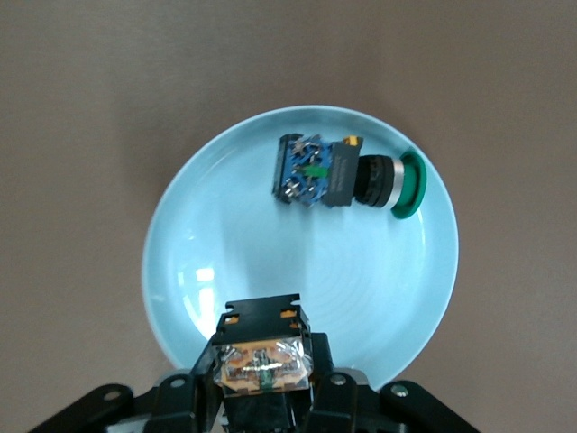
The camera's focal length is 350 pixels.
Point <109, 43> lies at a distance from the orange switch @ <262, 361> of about seventeen centimetres.
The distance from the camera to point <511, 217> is twenty-four centimetres.
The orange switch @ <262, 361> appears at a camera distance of fourteen centimetres.
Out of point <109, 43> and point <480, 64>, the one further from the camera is point <480, 64>.
